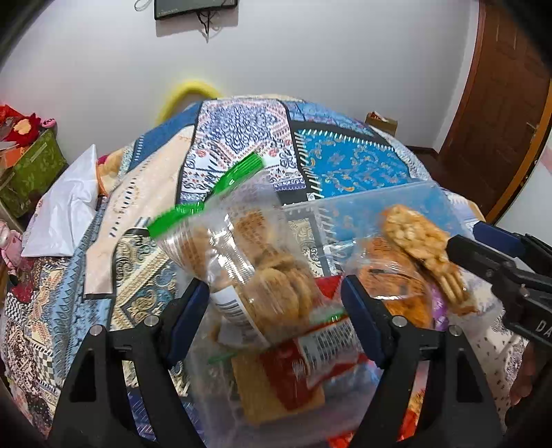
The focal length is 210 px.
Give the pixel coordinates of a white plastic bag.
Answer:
(65,210)

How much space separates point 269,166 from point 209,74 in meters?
0.97

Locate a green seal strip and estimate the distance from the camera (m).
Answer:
(237,173), 0.115 m

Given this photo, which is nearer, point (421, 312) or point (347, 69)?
point (421, 312)

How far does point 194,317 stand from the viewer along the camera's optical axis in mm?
81

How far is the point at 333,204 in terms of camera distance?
17.1cm

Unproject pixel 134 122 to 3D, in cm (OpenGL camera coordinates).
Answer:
(-82.2, 58.3, -92.6)

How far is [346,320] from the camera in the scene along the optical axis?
0.12 meters

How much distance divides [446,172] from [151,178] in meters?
2.23

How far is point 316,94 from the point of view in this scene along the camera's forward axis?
110.1 cm

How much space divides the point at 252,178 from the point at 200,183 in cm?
17.2

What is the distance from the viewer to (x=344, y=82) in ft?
3.45

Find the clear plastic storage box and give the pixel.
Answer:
[379,203]

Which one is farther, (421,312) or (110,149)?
(110,149)

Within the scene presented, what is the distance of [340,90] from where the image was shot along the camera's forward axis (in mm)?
1096

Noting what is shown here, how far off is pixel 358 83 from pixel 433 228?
52.87 inches

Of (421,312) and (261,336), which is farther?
(421,312)

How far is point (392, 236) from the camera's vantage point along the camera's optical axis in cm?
15.8

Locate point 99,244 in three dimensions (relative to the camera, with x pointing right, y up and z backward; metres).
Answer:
(-0.239, -0.030, -0.212)

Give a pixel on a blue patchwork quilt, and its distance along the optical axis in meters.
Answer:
(345,162), 0.323 meters

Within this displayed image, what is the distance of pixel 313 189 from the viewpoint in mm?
260
